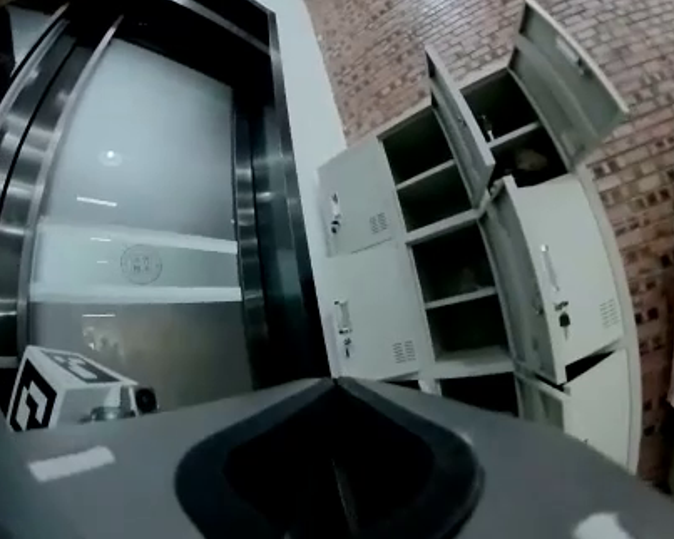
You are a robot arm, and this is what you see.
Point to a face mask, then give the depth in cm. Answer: No face mask in view, so I can't say.
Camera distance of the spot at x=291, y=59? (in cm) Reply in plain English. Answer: 135.2cm from the camera.
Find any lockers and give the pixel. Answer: x=474, y=256
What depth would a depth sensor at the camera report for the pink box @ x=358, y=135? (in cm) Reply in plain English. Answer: This image doesn't seem to have a pink box in it.
